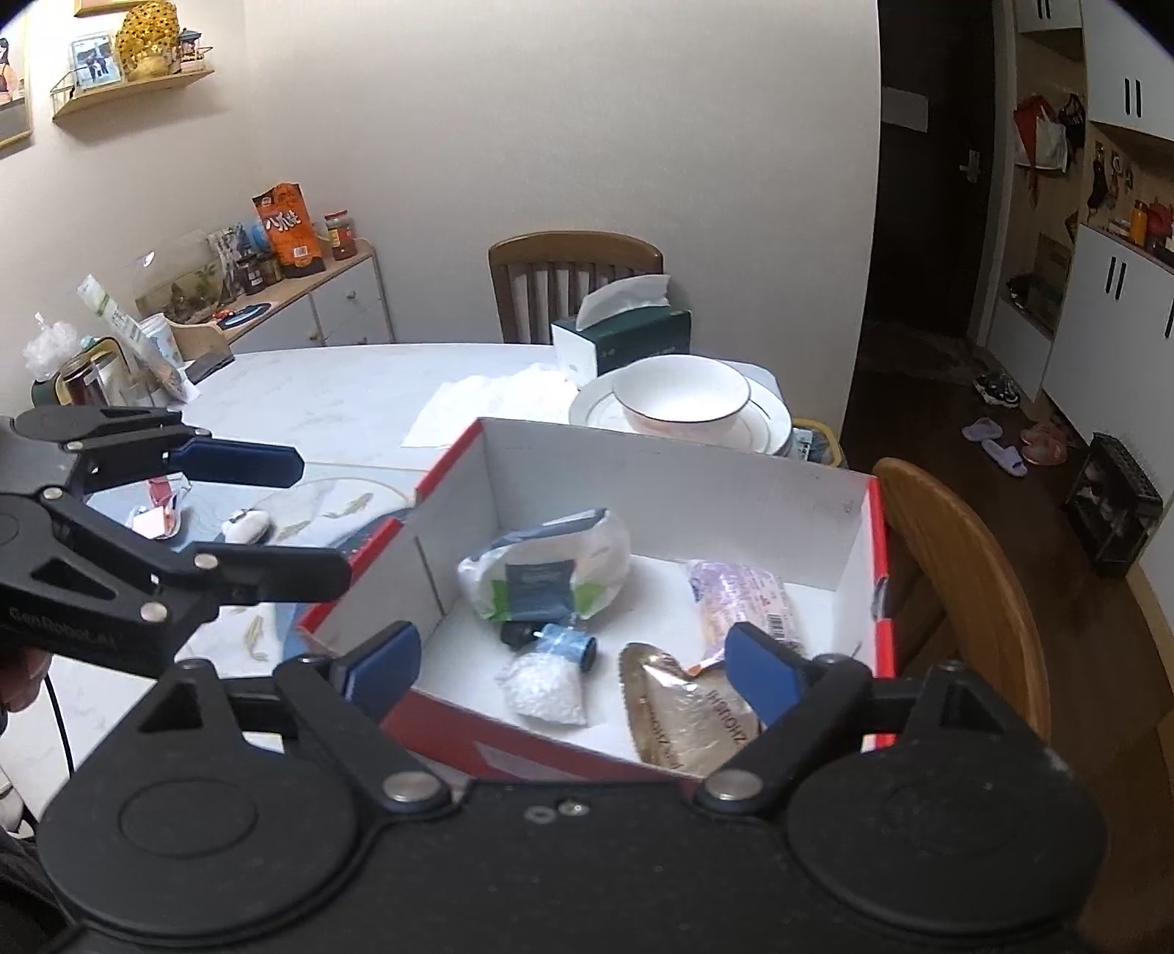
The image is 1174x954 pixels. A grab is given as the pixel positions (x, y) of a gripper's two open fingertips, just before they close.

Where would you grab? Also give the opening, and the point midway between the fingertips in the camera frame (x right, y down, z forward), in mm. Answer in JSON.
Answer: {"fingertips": [[492, 673], [613, 653]], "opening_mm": 80, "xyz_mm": [-14, 104, 341]}

